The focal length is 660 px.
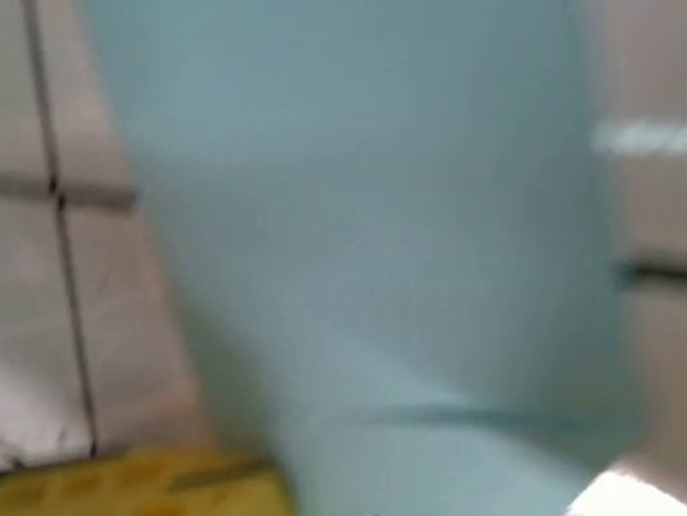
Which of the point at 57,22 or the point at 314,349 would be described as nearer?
the point at 314,349

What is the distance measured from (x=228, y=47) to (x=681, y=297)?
9.3 centimetres

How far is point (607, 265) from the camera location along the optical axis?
94mm

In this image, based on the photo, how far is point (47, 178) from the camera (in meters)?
0.183

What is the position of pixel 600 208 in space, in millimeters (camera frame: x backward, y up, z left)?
(-93, 7, -36)

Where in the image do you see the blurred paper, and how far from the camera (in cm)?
(357, 190), 11.9 cm

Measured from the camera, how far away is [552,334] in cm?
10.1

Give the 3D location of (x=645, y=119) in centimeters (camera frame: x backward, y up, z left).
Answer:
(-8.8, 1.8, -4.0)

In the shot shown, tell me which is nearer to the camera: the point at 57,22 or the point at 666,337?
the point at 666,337

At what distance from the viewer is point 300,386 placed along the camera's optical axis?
0.453 ft

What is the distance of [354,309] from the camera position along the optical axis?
0.125 meters

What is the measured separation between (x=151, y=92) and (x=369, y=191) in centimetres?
6.1

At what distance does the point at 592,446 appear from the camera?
10.0 cm

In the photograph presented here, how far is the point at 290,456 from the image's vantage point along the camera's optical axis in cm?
14.4

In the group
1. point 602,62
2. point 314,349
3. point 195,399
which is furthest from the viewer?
point 195,399

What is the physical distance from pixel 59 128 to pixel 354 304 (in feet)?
0.325

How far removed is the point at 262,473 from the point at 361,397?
0.034m

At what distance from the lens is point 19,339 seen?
216 millimetres
